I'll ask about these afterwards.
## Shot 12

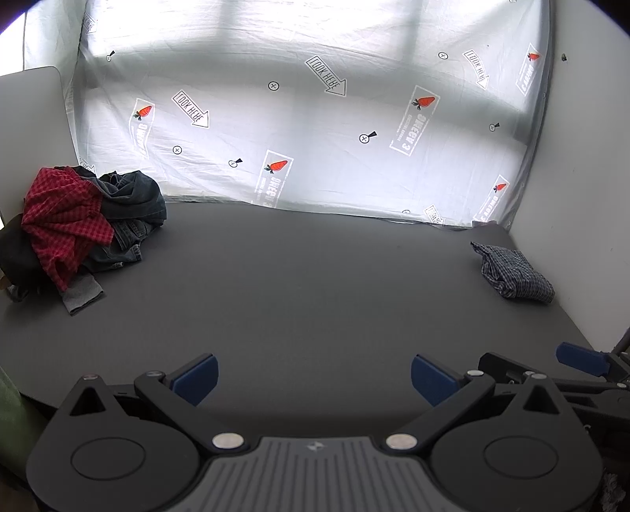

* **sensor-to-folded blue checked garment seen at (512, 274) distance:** 28 inches.
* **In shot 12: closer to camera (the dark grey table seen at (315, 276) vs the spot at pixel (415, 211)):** The dark grey table seen at (315, 276).
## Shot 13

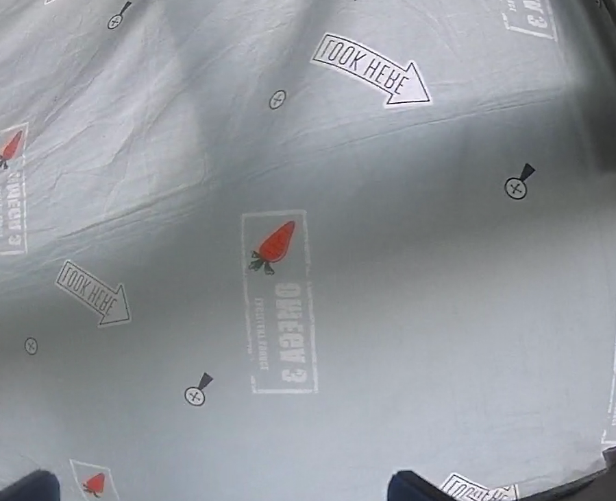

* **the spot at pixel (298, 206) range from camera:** 24 inches.
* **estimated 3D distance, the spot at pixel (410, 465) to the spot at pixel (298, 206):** 14 inches.
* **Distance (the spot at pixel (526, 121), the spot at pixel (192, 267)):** 19 inches.
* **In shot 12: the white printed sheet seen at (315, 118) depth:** 29 inches.
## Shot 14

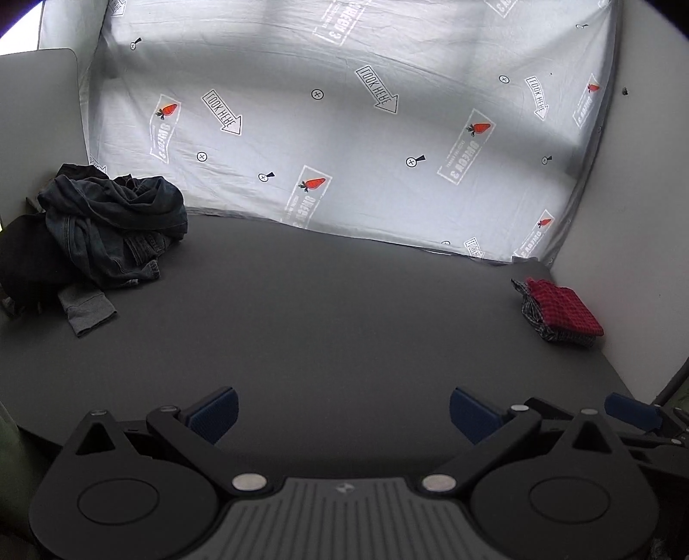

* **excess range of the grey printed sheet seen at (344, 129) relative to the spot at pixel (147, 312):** 8 inches.
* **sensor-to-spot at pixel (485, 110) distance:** 27 inches.
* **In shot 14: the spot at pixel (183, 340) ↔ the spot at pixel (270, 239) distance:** 17 inches.
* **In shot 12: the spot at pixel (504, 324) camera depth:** 25 inches.
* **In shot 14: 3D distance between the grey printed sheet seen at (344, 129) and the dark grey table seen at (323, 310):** 19 inches.
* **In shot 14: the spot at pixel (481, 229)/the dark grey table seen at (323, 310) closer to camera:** The dark grey table seen at (323, 310).
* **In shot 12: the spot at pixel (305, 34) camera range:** 23 inches.
